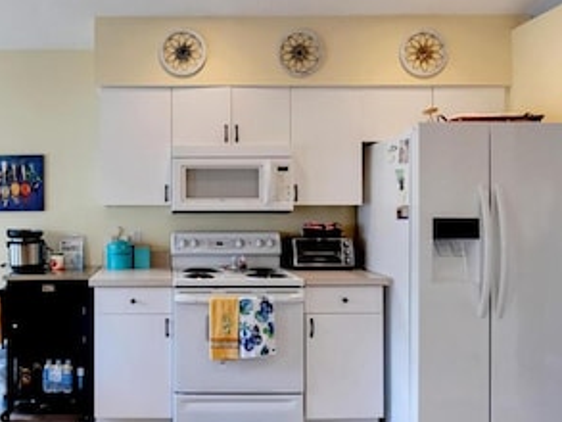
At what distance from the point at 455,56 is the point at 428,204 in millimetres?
1247

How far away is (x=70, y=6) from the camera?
10.2 feet

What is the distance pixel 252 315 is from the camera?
3111 millimetres

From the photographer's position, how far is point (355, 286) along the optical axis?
133 inches

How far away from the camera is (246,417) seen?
10.4 ft

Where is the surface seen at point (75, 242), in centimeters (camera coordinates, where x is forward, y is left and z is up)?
(365, 154, -24)

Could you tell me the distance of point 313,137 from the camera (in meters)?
3.63

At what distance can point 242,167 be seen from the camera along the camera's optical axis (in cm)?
347

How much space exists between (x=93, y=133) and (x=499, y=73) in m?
2.84

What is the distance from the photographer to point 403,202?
10.8ft

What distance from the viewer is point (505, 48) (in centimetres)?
384

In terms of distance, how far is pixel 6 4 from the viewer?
3.02m

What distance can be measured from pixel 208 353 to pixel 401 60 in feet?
7.58

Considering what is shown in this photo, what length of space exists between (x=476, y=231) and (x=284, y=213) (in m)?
1.27

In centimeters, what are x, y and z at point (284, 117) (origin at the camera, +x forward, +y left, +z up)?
(358, 1, 64)

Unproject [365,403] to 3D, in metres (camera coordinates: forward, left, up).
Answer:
(3.40, -0.46, -1.16)

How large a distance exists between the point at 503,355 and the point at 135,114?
2.59 m

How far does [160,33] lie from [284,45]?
0.85m
